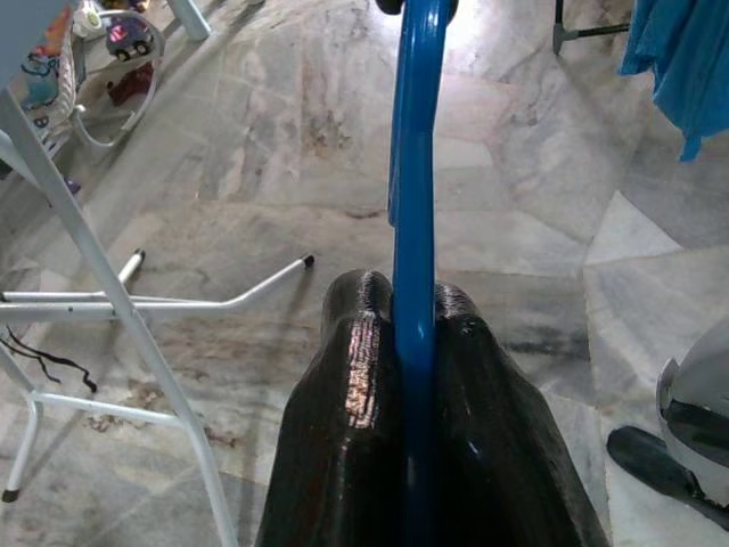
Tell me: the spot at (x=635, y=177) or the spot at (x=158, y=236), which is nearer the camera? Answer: spot at (x=635, y=177)
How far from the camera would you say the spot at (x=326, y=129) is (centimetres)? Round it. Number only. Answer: 125
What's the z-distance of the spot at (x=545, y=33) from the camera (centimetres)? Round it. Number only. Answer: 123
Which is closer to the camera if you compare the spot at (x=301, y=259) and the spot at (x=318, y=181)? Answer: spot at (x=301, y=259)
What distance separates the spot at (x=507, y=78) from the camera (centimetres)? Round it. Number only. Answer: 118
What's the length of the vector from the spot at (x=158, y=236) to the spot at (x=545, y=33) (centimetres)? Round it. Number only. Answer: 116
